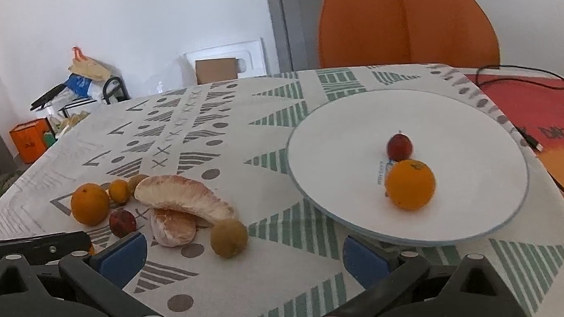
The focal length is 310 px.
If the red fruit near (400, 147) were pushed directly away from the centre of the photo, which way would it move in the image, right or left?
Right
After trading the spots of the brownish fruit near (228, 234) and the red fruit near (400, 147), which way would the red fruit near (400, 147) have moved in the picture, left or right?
Left
